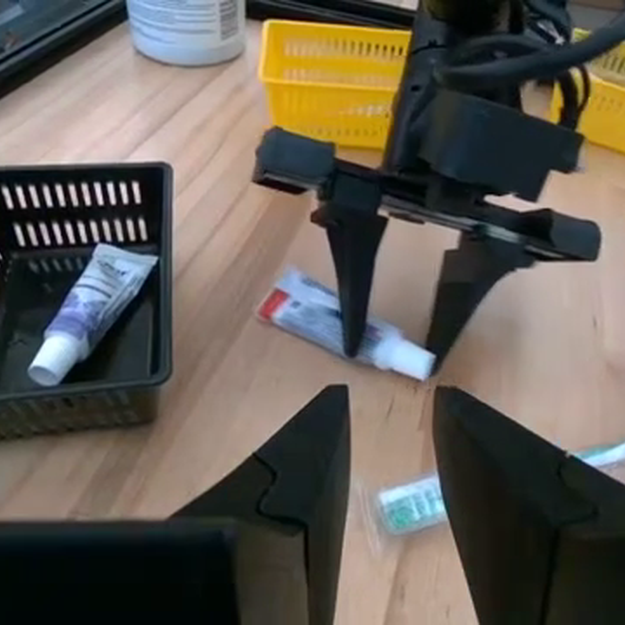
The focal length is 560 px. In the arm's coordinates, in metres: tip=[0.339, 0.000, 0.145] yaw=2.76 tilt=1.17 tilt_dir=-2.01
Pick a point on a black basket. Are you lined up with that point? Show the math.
Black basket: at (23, 217)
Spot straight below the gripper: below the image
Error right in the image ≈ -0.180 m
Error up in the image ≈ 0.205 m
Image right, in the arm's axes = (cos(yaw), sin(yaw)) = (cos(2.76), sin(2.76)) = (-0.928, 0.372)
Image up, in the arm's axes = (-sin(yaw), cos(yaw)) = (-0.372, -0.928)
Move = error right · image right + error up · image up = -0.180 · (-0.928, 0.372) + 0.205 · (-0.372, -0.928) = (0.091, -0.257) m
Goal = tip + move = (0.339, 0.000) + (0.091, -0.257) = (0.430, -0.257) m
Length of the move = √(0.091² + (-0.257)²) = 0.273 m
Lined up (within 0.02 m)? 0.273 ≥ 0.02, so no
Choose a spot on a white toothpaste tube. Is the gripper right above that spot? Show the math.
White toothpaste tube: at (117, 271)
Spot straight below the gripper: below the image
Error right in the image ≈ -0.122 m
Error up in the image ≈ 0.177 m
Image right, in the arm's axes = (cos(yaw), sin(yaw)) = (cos(2.76), sin(2.76)) = (-0.928, 0.372)
Image up, in the arm's axes = (-sin(yaw), cos(yaw)) = (-0.372, -0.928)
Move = error right · image right + error up · image up = -0.122 · (-0.928, 0.372) + 0.177 · (-0.372, -0.928) = (0.047, -0.210) m
Goal = tip + move = (0.339, 0.000) + (0.047, -0.210) = (0.386, -0.210) m
Length of the move = √(0.047² + (-0.210)²) = 0.215 m
Lined up (within 0.02 m)? 0.215 ≥ 0.02, so no
